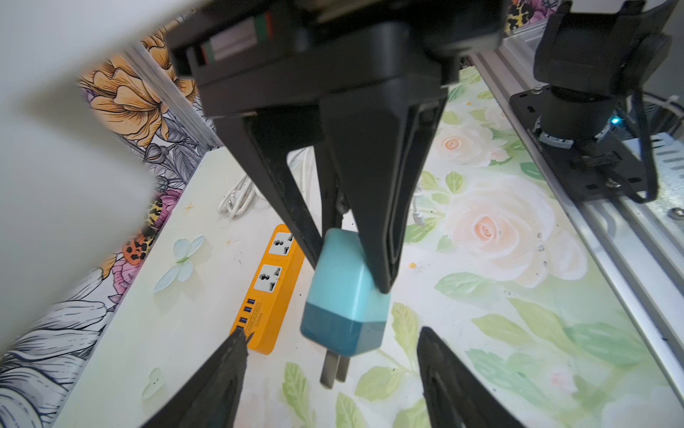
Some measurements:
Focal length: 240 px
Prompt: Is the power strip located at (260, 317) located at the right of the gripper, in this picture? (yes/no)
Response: No

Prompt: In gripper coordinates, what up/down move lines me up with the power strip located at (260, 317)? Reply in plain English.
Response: The up/down move of the end effector in its own frame that lines it up with the power strip located at (260, 317) is 16.1 centimetres down.

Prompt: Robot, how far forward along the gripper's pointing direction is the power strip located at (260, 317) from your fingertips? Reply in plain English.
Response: The gripper's remaining advance to be level with the power strip located at (260, 317) is 14.6 centimetres.

